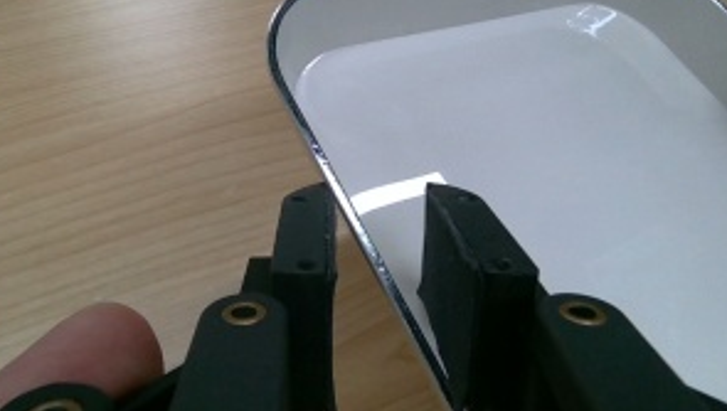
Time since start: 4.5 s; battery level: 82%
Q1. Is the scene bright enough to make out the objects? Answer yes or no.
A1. Yes

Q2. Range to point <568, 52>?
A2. About 7.5 in.

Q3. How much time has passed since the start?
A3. 4.5 seconds have passed since the start.

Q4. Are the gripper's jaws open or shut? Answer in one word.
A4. Open

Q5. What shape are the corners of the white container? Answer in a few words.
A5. Smoothly rounded

